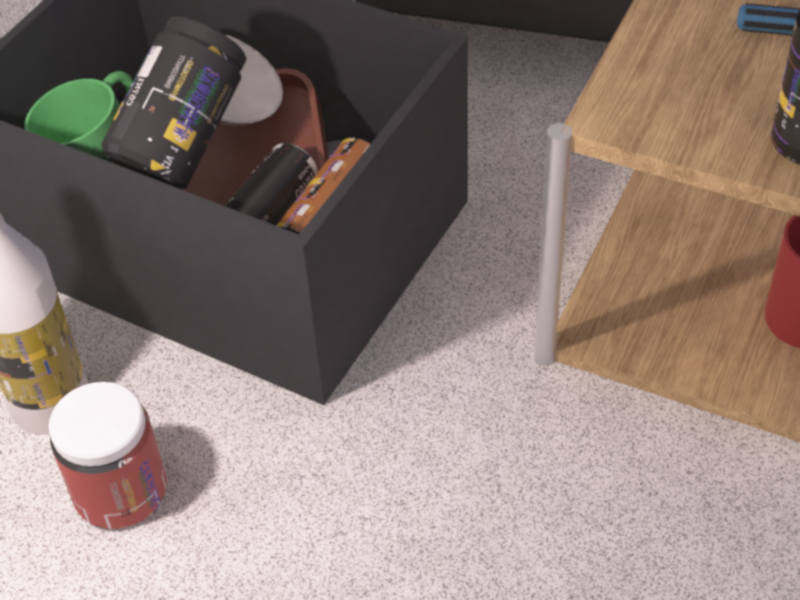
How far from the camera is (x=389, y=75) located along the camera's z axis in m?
1.400

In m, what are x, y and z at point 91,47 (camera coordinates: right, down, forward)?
(-0.320, -0.262, 1.466)

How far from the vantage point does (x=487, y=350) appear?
1361mm

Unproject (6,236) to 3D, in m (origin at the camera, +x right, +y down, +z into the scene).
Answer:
(-0.323, -0.052, 1.158)

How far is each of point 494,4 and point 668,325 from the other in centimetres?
47.0

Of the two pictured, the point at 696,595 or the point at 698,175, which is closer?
the point at 698,175

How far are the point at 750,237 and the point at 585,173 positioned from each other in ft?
0.636

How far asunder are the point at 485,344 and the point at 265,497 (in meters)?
0.264

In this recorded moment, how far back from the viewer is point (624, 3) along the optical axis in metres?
1.530

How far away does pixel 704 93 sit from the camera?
1.153 metres

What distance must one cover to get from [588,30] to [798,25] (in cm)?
62.4

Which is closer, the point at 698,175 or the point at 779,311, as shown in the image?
the point at 698,175

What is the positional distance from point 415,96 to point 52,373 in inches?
16.09

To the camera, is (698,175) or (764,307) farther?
(764,307)

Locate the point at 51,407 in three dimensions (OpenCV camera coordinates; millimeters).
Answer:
(-318, 98, 1287)

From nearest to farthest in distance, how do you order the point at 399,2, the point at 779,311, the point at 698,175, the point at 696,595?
the point at 698,175, the point at 696,595, the point at 779,311, the point at 399,2

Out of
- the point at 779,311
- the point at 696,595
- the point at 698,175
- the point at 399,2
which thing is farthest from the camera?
the point at 399,2

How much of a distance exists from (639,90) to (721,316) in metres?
0.294

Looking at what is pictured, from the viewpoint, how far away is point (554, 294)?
1.268 m

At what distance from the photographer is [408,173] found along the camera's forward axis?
1.311 m

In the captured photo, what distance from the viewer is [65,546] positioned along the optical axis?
4.058ft

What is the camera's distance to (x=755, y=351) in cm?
132.6

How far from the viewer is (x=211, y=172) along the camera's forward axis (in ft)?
4.635
